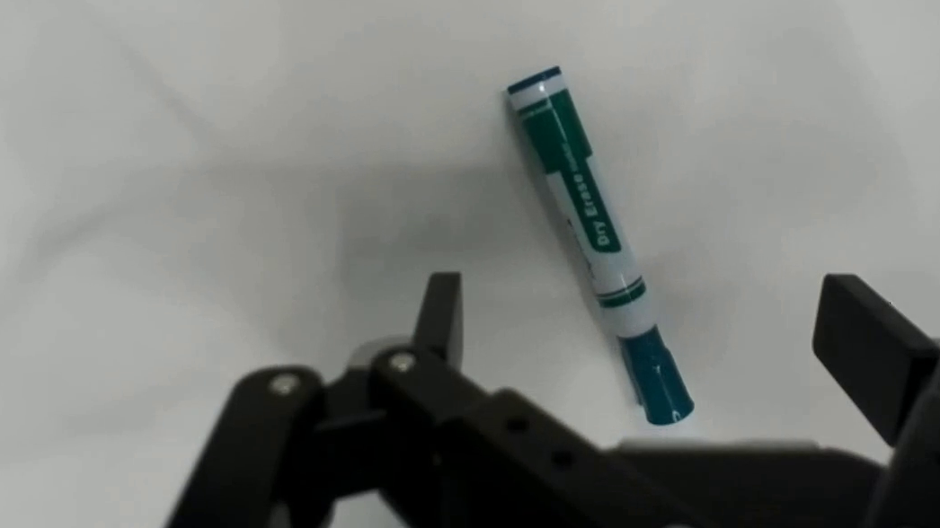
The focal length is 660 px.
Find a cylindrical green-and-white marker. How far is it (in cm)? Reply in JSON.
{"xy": [584, 229], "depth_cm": 22.1}
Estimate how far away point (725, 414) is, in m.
0.255
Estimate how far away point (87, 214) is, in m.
0.235
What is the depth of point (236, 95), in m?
0.231
